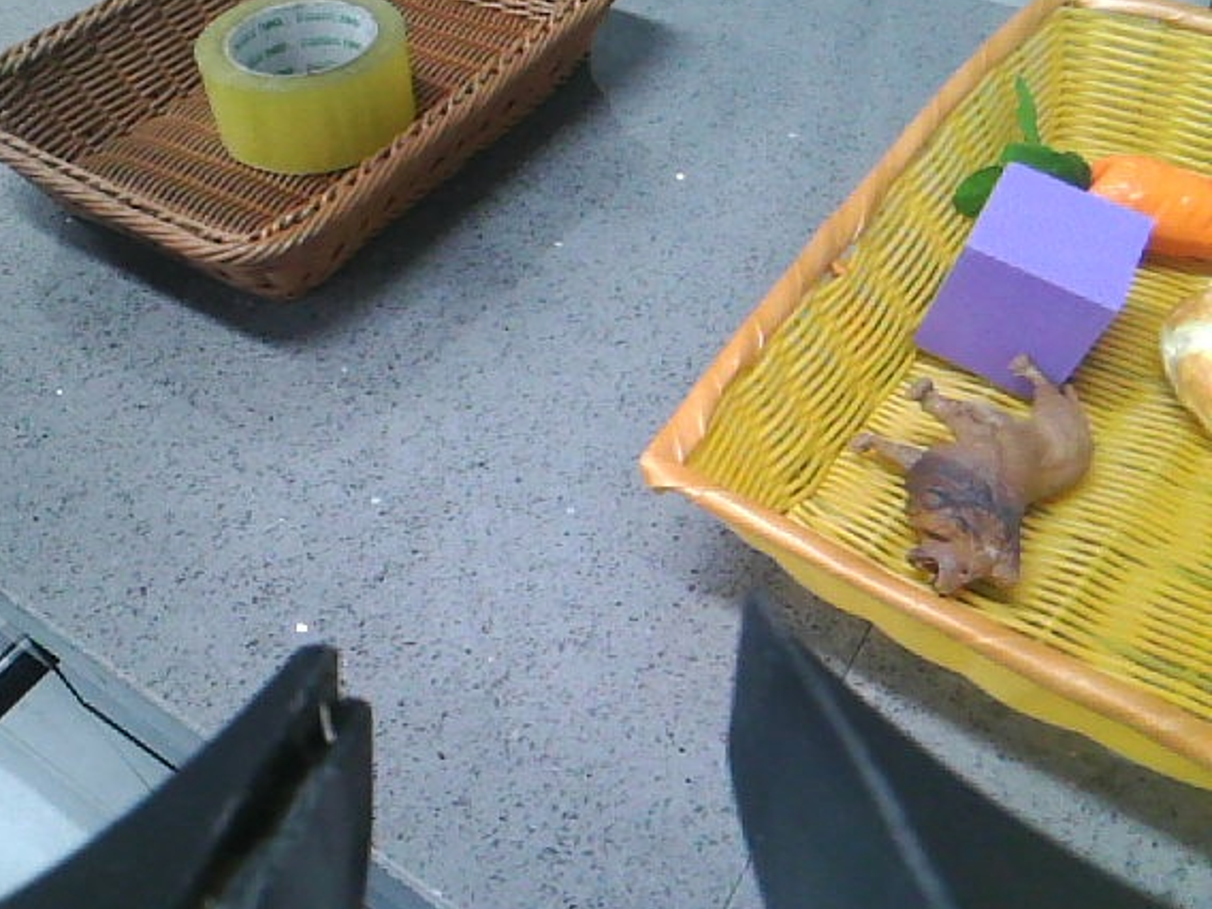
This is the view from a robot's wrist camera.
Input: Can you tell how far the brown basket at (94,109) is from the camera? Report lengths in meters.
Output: 0.592 m
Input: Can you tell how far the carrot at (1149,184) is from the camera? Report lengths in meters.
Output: 0.458 m
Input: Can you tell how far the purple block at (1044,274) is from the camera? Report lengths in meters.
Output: 0.394 m
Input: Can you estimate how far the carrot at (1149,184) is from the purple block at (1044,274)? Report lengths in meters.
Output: 0.110 m
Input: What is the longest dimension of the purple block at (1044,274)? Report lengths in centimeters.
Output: 8.0 cm
